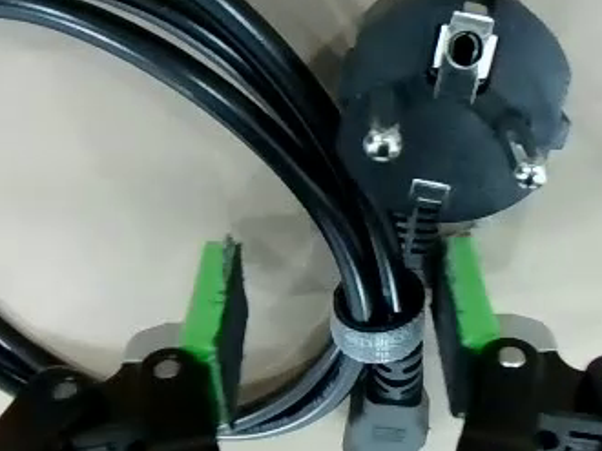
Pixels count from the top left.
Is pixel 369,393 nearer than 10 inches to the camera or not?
Yep.
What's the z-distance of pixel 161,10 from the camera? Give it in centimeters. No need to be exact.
11
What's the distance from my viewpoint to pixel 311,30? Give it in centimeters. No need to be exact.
12
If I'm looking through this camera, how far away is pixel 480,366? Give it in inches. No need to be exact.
4
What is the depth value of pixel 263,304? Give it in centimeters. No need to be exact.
17
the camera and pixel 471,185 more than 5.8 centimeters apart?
Yep.
